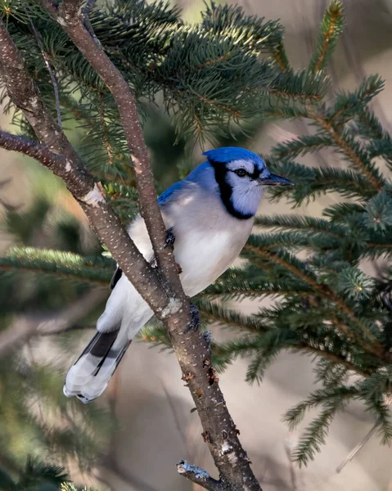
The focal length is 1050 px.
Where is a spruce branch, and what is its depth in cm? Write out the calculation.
Location: (323, 291)
Opposite edges: (251, 237), (387, 353)
Apparent span = sqrt((387 - 251)**2 + (353 - 237)**2) = 179 px
Physical span ~ 13.5 cm
Distance from the camera = focal length * physical span / apparent span = 1050 * 13.5 / 179 = 79.2 cm
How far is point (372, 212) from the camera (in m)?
0.714
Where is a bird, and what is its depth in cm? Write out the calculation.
Location: (196, 252)
Opposite edges: (68, 394), (254, 154)
Apparent span = sqrt((254 - 68)**2 + (394 - 154)**2) = 304 px
Physical span ~ 25.3 cm
Distance from the camera = focal length * physical span / apparent span = 1050 * 25.3 / 304 = 87.4 cm
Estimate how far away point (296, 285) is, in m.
0.802
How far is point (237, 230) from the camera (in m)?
0.848
